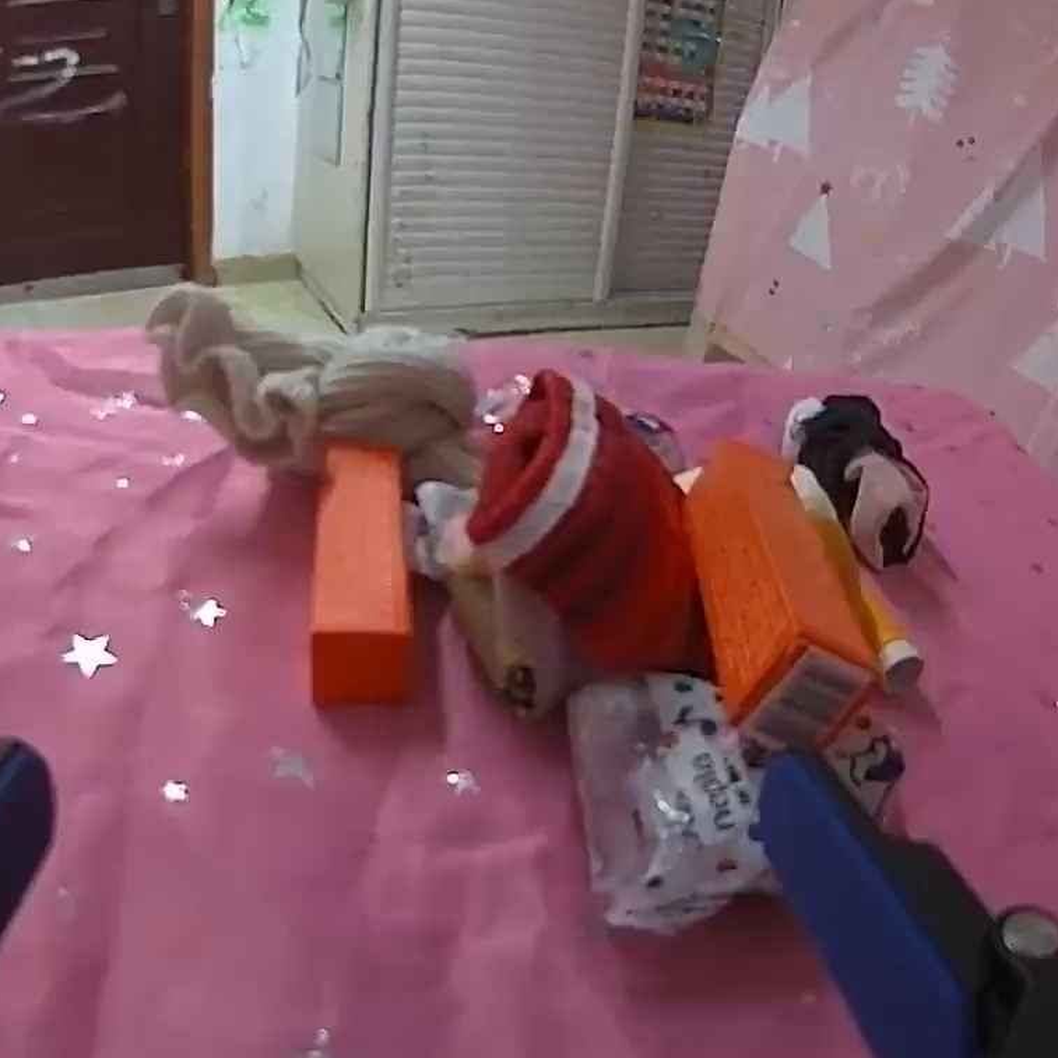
Question: Does this frame include the crumpled patterned wrapper? Return a boolean.
Answer: True

Question: Can the camera see the black-and-white sock right now? Return a boolean.
Answer: True

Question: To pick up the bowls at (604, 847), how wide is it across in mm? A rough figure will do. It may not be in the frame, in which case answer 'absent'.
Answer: absent

Question: Do you know how wide the orange box at (361, 591) is in mm? A rough figure will do. It may not be in the frame, in which case answer 'absent'.
Answer: 25mm

